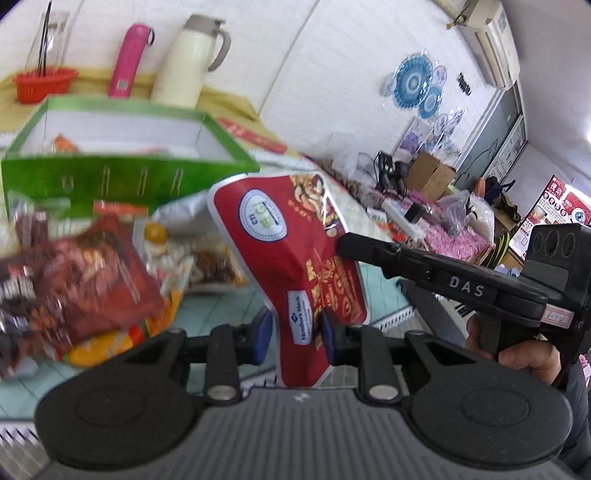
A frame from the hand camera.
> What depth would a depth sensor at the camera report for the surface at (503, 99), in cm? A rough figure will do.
169
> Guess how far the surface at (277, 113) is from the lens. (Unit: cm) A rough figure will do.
90
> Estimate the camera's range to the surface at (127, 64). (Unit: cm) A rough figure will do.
45
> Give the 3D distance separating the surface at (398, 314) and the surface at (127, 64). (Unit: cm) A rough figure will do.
77
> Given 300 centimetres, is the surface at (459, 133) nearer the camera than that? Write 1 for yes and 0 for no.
1
